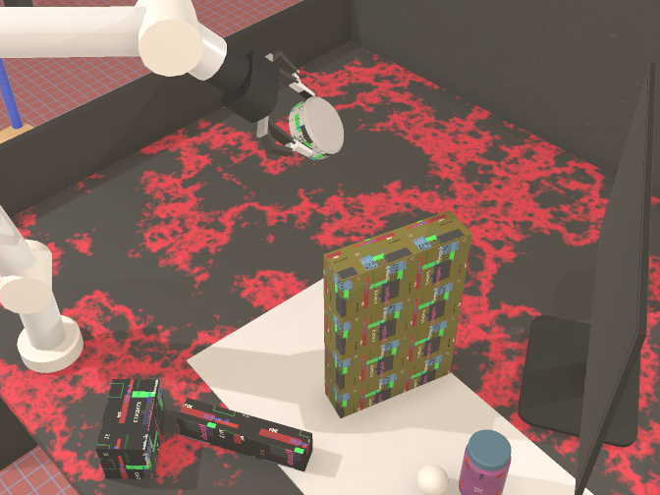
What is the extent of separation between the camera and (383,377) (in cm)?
123.6

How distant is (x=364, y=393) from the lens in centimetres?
124.1

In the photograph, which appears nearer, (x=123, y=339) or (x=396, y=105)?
(x=123, y=339)

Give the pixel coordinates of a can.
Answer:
(316, 127)

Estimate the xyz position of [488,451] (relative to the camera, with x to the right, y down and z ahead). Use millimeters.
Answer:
(205, 264, 1096)

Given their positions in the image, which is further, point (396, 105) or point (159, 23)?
point (396, 105)

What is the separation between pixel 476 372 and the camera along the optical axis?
1.322 metres

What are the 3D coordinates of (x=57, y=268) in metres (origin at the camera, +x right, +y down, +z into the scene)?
(-0.490, 0.038, 1.488)

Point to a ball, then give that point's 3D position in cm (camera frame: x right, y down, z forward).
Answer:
(432,479), at (13.8, 31.3, 113.9)

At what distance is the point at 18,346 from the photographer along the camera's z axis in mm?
1317

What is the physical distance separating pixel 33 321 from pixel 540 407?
775 mm

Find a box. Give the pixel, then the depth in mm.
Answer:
(246, 434), 1182 mm

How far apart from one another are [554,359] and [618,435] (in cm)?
15.2

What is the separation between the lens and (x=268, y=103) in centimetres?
107.2

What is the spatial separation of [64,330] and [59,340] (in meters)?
0.019

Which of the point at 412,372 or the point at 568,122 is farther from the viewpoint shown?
the point at 568,122

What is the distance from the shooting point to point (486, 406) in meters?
1.274

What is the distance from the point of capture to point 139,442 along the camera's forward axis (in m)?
1.139

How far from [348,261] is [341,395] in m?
0.243

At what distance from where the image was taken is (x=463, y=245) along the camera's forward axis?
111.6 centimetres

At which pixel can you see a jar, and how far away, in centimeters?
[485, 464], 108.3 centimeters
